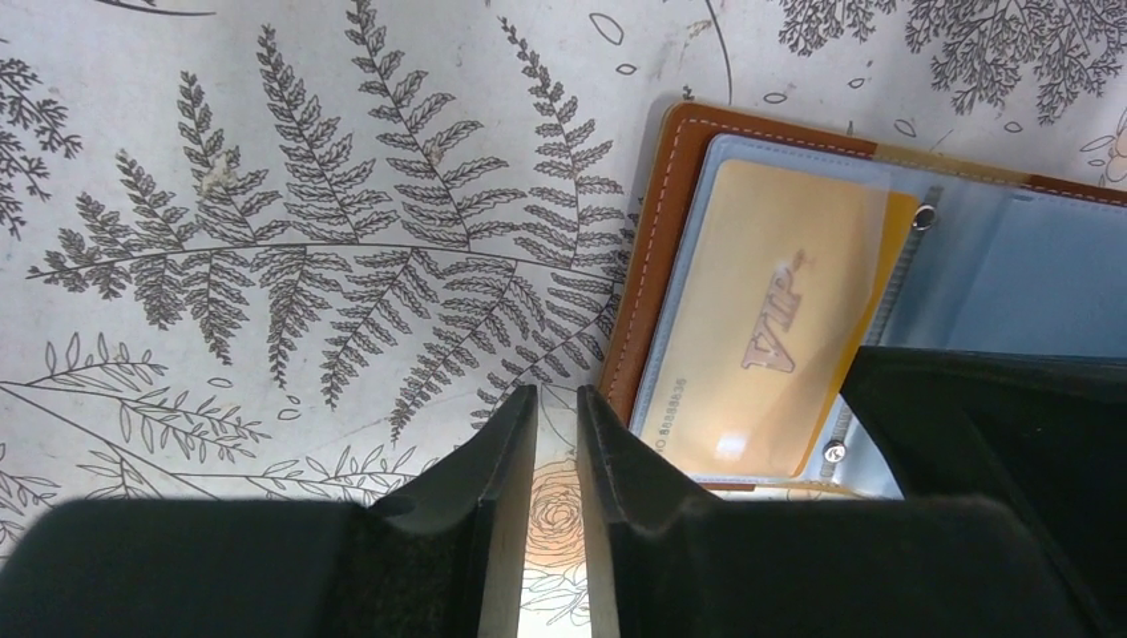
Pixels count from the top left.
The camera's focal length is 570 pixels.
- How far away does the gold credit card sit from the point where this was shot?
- About 13.7 centimeters
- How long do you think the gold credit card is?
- About 8.4 centimeters
